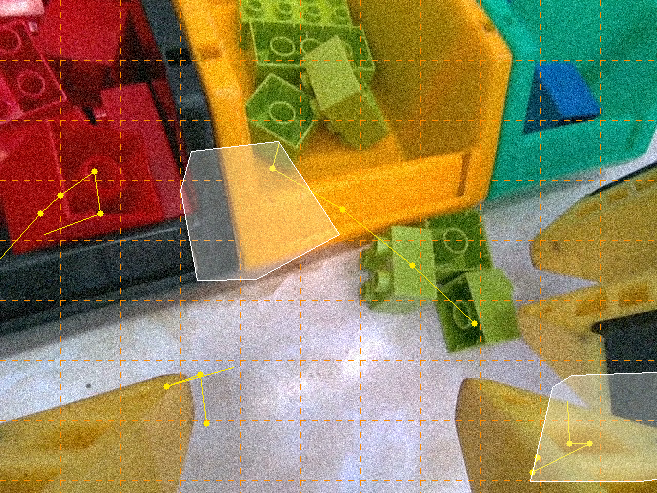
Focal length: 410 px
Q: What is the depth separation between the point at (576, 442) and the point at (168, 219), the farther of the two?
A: My estimate is 7.2 centimeters.
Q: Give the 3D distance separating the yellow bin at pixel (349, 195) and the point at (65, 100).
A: They're about 11.4 centimeters apart.
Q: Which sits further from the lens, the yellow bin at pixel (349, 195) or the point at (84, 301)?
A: Probably the yellow bin at pixel (349, 195).
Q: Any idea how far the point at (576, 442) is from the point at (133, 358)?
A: That's roughly 15.1 centimeters.
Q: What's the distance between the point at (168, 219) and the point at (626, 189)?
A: Around 18.3 centimeters, point to point.
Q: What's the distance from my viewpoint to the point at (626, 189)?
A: It's roughly 16.5 centimeters from the lens.
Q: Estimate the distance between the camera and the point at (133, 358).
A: The camera is 16.2 centimeters from the point at (133, 358).
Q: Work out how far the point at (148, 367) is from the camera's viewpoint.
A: 16.2 centimeters or so.
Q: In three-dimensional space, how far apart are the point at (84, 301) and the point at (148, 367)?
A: About 4.1 centimeters apart.
